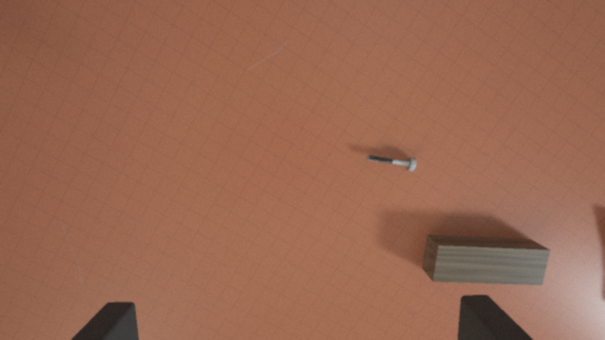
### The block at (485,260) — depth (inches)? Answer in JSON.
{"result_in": 6.8}

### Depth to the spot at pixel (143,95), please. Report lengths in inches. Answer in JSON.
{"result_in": 6.3}

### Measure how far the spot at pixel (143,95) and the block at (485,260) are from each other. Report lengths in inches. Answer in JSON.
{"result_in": 7.6}

